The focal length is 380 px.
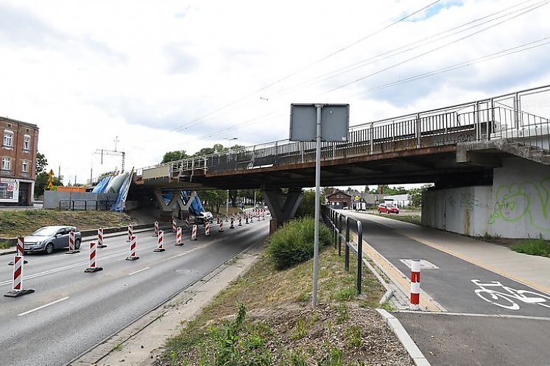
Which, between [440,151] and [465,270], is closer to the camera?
[465,270]

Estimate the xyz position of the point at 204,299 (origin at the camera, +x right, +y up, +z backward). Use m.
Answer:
(-2.11, -3.48, -11.27)

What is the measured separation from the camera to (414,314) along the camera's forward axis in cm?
540

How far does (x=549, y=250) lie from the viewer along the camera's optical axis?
38.9 feet

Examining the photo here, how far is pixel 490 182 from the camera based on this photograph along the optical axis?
15.1 metres

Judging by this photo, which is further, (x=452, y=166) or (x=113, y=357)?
(x=452, y=166)

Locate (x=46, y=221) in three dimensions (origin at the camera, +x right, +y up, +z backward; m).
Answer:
(-17.59, -2.94, -28.86)

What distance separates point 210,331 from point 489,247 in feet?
37.6

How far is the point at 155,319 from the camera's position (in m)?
8.97

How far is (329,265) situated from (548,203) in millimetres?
8942

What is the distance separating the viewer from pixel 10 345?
7077mm

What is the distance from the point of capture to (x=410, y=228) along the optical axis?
75.0 ft

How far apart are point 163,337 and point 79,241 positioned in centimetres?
1651

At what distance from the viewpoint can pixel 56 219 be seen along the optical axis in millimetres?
30162

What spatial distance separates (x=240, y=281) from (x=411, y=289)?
891 centimetres

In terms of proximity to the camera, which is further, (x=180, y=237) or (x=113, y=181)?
(x=113, y=181)

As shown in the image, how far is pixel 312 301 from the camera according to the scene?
20.6ft

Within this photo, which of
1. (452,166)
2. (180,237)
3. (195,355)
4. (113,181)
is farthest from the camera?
(113,181)

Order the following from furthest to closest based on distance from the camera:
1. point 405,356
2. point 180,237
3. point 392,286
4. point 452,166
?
point 180,237
point 452,166
point 392,286
point 405,356

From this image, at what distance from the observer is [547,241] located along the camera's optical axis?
42.3ft

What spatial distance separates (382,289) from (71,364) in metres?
5.48

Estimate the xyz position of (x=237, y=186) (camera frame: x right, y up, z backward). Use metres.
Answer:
(-3.72, -0.36, -37.29)

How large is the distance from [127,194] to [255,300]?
39063 mm
